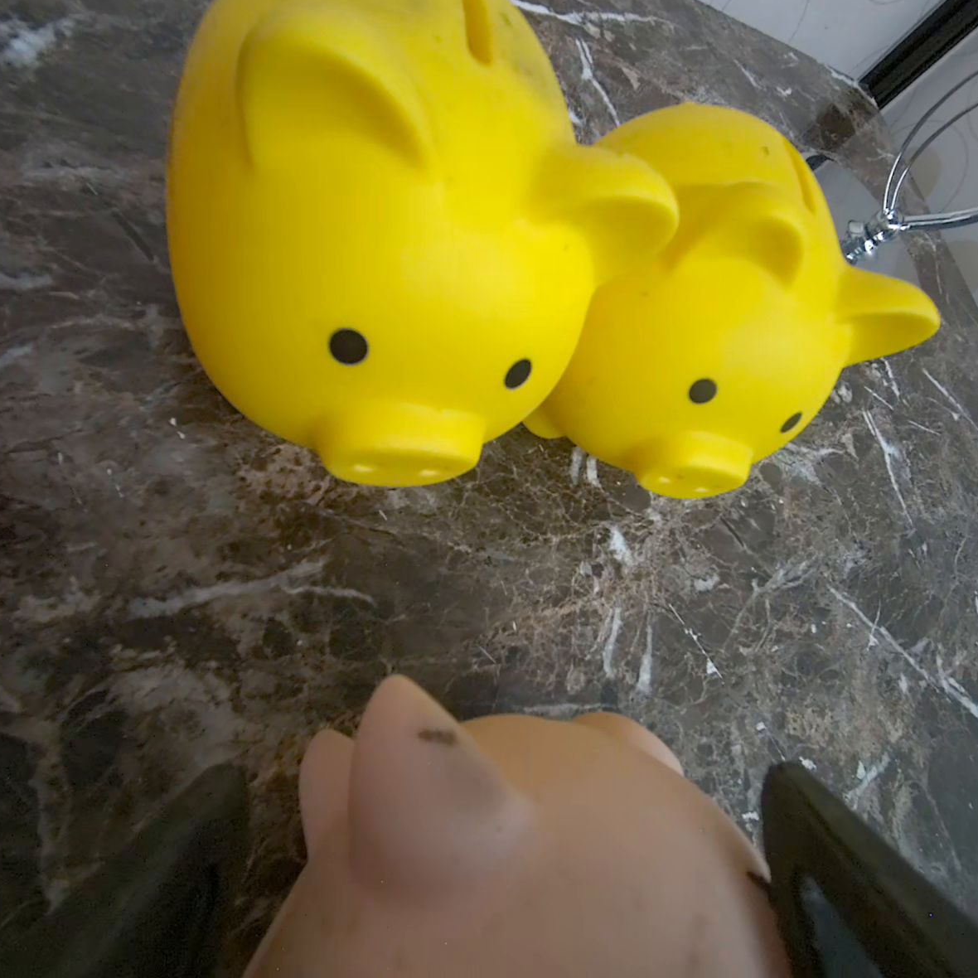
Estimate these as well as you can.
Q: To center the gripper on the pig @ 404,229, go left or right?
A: left
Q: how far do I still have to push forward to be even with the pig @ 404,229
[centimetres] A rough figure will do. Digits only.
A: 4
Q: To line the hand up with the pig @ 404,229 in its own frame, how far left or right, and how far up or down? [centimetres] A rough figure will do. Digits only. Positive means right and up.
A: (-2, 8)
